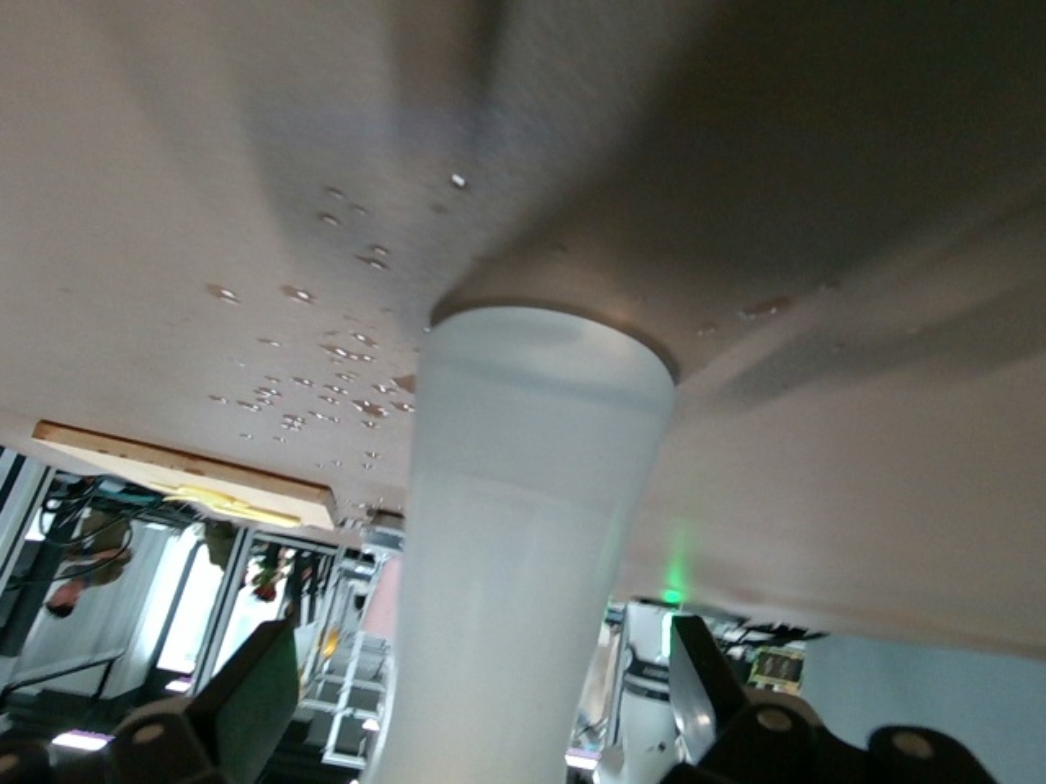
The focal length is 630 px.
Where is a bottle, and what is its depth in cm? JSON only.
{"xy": [530, 539], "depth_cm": 14.4}
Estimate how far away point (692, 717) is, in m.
0.127
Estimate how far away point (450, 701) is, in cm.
13.9
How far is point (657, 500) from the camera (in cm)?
33.7
